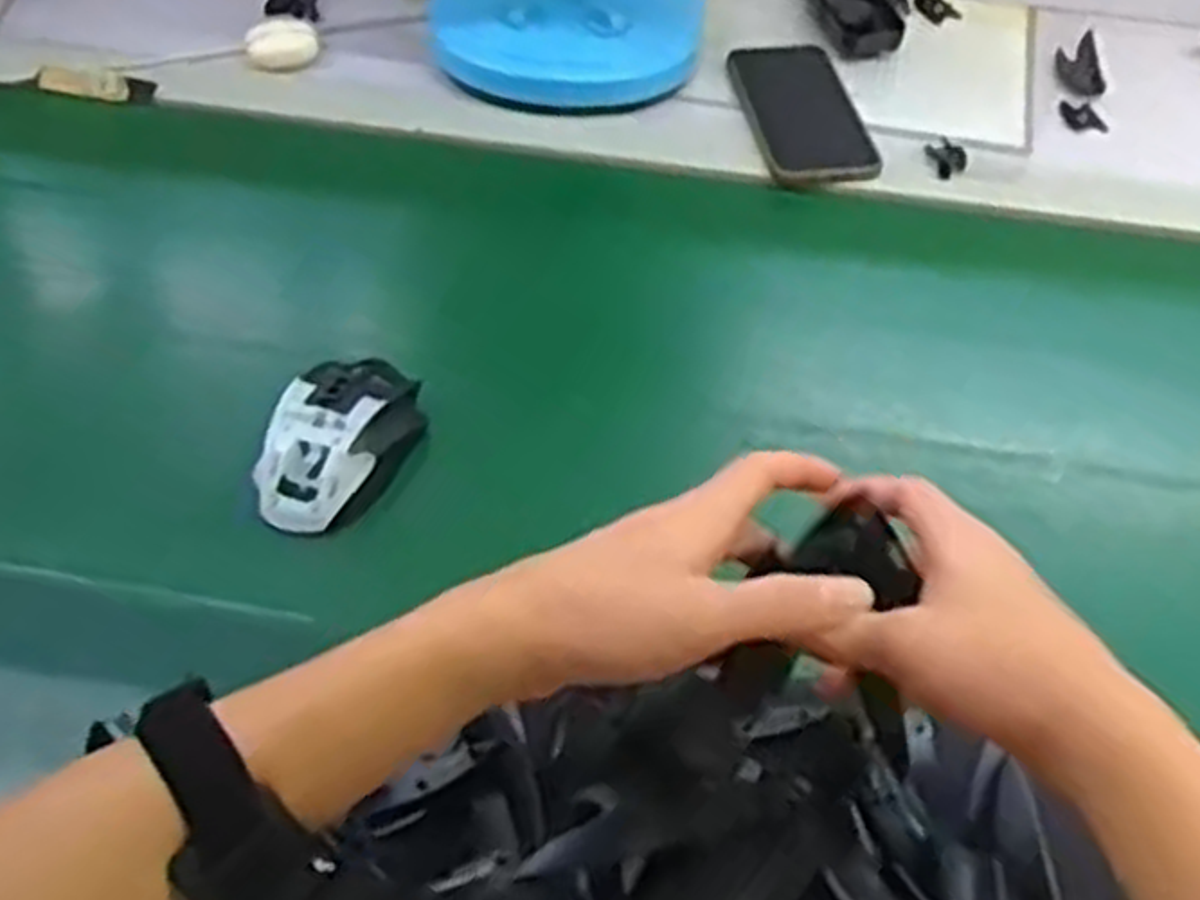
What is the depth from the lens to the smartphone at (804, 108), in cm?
93.2
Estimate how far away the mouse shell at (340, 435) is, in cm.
69.5
